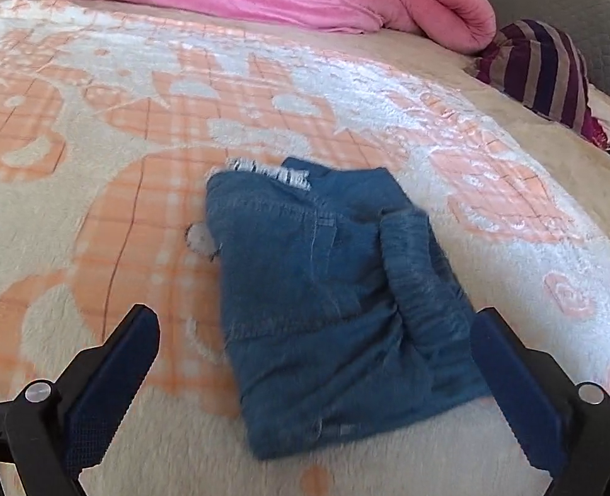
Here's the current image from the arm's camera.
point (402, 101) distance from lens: 584 mm.
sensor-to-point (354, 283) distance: 227 mm.
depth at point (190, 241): 266 mm.
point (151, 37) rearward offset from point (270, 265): 289 mm.
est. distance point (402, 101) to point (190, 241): 462 mm.
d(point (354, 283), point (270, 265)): 51 mm.
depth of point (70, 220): 240 mm.
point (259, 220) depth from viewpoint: 238 mm.
